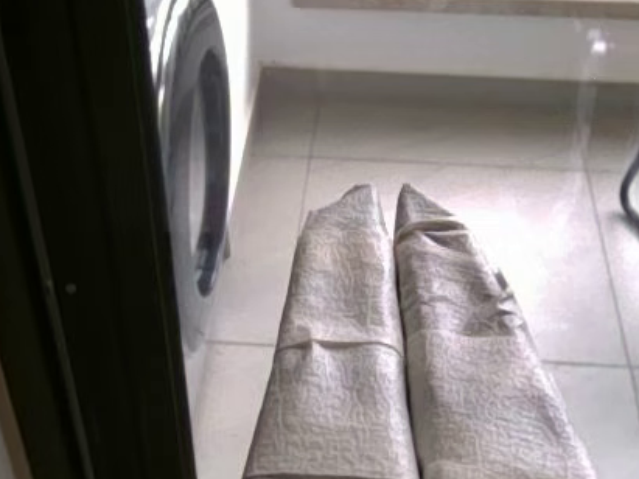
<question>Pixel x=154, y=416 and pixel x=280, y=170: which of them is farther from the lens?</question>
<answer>Pixel x=280, y=170</answer>
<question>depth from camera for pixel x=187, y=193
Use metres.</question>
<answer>1.3 metres</answer>
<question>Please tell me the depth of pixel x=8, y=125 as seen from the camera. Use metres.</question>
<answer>0.6 metres</answer>
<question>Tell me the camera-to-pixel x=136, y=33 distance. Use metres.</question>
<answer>0.6 metres</answer>
